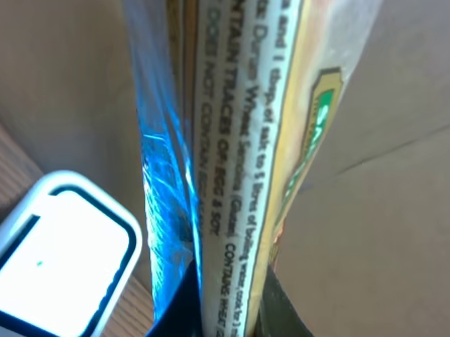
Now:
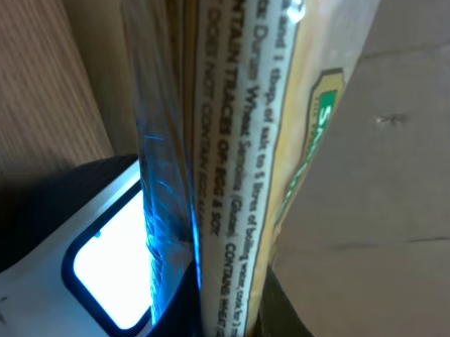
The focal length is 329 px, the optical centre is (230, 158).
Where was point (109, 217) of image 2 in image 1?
[15, 245]
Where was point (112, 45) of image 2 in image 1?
[10, 87]
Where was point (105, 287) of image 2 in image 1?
[33, 306]
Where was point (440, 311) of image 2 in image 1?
[393, 225]
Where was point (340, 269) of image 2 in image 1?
[292, 218]
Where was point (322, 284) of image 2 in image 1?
[282, 237]
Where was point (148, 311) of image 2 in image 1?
[95, 314]
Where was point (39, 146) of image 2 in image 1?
out of view
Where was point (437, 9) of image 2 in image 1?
out of view
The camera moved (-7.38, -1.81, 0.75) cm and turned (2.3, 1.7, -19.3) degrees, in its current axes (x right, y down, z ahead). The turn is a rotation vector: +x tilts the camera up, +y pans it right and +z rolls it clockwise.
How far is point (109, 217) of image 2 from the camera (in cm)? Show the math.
In image 1: (15, 245)
Lens distortion: small
With the camera's turn undone = (15, 245) rotated by (-2.3, -1.7, 19.3) degrees = (-20, 181)
Shift in x = -20 - 109 = -129 px
Pixels from centre = -20 - 230 = -250 px
Depth = (focal length × move right - pixels from centre × move ahead) / shift = (329 × (-7.38) - (-250) × 0.75) / (-129) = (-2428.02 - (-187.5)) / (-129) = -2240.52 / (-129) = 17.4 cm
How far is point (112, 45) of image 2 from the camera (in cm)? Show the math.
In image 1: (10, 87)
Lens distortion: small
With the camera's turn undone = (10, 87) rotated by (-2.3, -1.7, 19.3) degrees = (33, 29)
Shift in x = 33 - 112 = -79 px
Pixels from centre = 33 - 230 = -197 px
Depth = (focal length × move right - pixels from centre × move ahead) / shift = (329 × (-7.38) - (-197) × 0.75) / (-79) = (-2428.02 - (-147.75)) / (-79) = -2280.27 / (-79) = 28.9 cm
